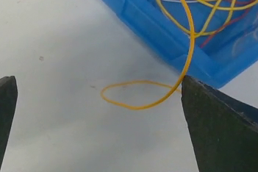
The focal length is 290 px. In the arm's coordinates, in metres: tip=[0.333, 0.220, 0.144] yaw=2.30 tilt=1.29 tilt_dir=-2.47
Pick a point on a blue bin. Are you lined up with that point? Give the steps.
Blue bin: at (141, 15)
Spot straight below the gripper: (75, 121)
Offset right in the picture ≈ 0.052 m
Offset up in the picture ≈ 0.085 m
Picture right, in the arm's axes = (cos(yaw), sin(yaw)) = (cos(2.30), sin(2.30)) = (-0.666, 0.746)
Picture up, in the arm's axes = (-sin(yaw), cos(yaw)) = (-0.746, -0.666)
Move = offset right × picture right + offset up × picture up = 0.052 × (-0.666, 0.746) + 0.085 × (-0.746, -0.666) = (-0.098, -0.018) m
Target = tip + move = (0.333, 0.220) + (-0.098, -0.018) = (0.235, 0.202) m
Length of the move = √((-0.098)² + (-0.018)²) = 0.100 m
Lined up (within 0.02 m)? 0.100 ≥ 0.02, so no
